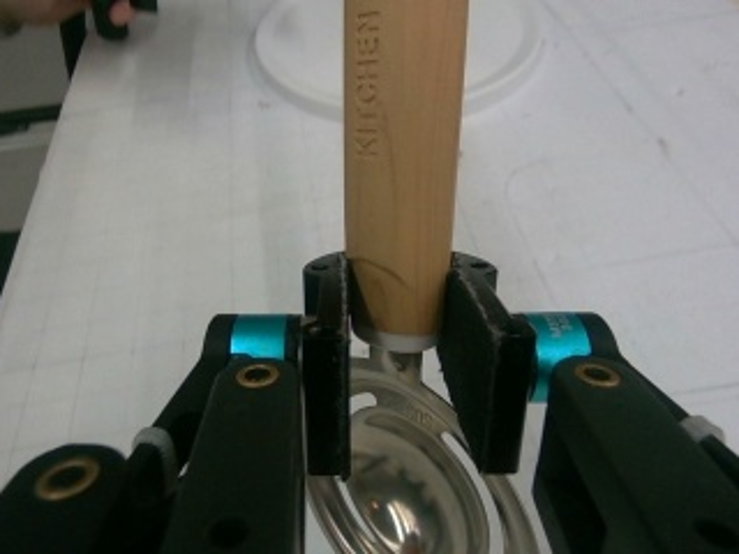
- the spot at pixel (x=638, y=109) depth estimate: 12.6 inches
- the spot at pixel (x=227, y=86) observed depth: 14.0 inches
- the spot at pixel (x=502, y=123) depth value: 12.5 inches
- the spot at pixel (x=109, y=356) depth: 9.0 inches
